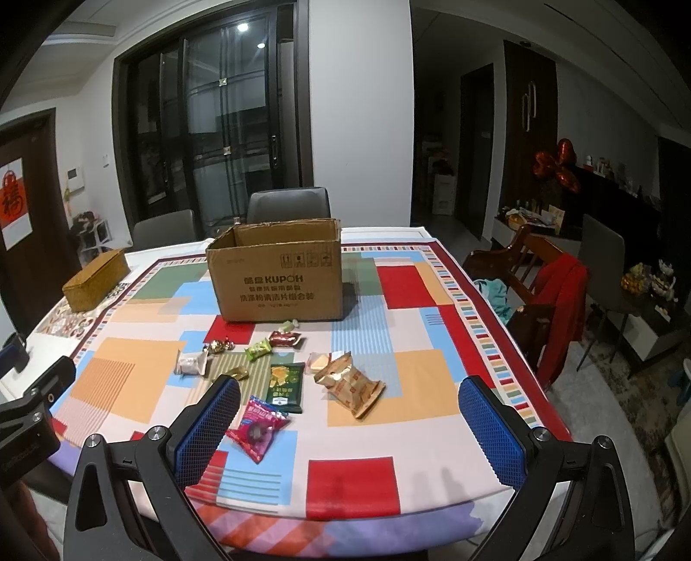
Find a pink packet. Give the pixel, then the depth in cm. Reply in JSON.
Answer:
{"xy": [258, 432], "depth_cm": 27.8}

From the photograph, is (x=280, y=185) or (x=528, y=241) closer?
(x=528, y=241)

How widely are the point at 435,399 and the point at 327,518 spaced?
21.0cm

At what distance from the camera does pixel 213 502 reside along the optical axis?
0.659 feet

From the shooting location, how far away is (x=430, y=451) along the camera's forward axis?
267 mm

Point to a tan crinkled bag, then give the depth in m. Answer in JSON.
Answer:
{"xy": [351, 384], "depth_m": 0.326}

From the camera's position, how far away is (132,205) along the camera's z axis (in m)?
1.508

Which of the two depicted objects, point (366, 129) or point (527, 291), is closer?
point (527, 291)

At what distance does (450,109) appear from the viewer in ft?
9.281

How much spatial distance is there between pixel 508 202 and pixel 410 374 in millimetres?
2569

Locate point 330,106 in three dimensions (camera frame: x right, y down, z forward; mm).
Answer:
(-106, -1074, 1219)

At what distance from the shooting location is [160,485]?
0.041m

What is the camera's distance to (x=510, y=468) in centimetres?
6.0

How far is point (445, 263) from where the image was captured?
0.677 metres

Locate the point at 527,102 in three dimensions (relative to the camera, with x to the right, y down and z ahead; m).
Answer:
(1.637, -1.799, 1.532)

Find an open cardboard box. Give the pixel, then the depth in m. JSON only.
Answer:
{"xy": [275, 272], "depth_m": 0.424}

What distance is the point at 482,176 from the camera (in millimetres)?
2574

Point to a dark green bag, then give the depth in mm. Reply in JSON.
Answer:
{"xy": [285, 385], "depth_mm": 350}

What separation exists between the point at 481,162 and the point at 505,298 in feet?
8.435

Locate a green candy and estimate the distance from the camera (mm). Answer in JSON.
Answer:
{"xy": [258, 348], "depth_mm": 408}

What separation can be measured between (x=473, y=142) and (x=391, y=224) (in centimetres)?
226.4

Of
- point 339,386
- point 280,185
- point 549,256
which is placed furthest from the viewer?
point 280,185

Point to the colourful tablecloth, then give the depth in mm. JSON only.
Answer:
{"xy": [423, 409], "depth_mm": 322}
